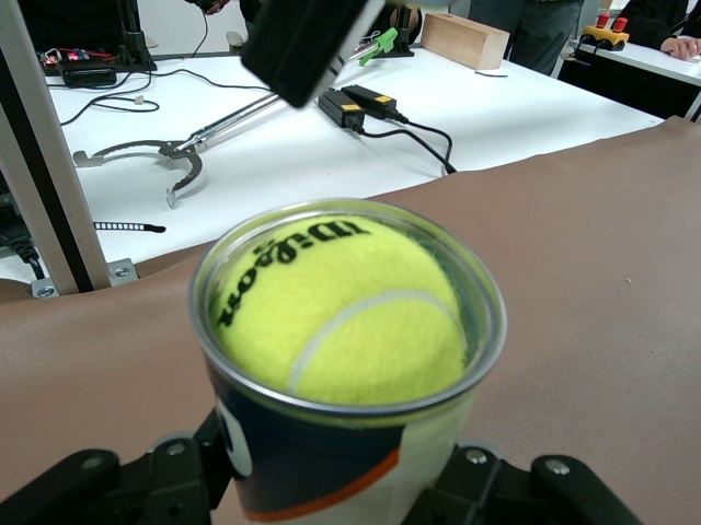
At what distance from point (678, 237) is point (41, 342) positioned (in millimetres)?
708

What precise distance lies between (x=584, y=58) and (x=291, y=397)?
1.976 metres

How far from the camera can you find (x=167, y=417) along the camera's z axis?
283 millimetres

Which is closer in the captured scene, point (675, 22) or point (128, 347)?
point (128, 347)

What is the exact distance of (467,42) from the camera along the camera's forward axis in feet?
3.729

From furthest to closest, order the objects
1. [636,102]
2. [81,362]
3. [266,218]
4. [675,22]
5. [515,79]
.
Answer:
[675,22] → [636,102] → [515,79] → [81,362] → [266,218]

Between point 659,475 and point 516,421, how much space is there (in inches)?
3.95

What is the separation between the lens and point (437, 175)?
2.072ft

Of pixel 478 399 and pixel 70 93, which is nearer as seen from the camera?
pixel 478 399

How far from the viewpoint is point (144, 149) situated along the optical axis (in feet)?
1.959

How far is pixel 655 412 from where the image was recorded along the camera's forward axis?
337 mm

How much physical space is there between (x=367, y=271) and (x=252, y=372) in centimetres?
3.9

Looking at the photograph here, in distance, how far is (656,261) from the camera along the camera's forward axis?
504 mm

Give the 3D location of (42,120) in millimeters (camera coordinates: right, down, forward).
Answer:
(-195, -92, 263)

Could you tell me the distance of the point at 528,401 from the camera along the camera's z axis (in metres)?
0.333

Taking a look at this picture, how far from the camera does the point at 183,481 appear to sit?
0.094 metres

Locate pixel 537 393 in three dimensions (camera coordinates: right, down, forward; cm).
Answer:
(14.8, 10.2, 34.0)

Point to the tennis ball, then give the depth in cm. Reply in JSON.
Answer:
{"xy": [345, 311], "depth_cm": 10.5}
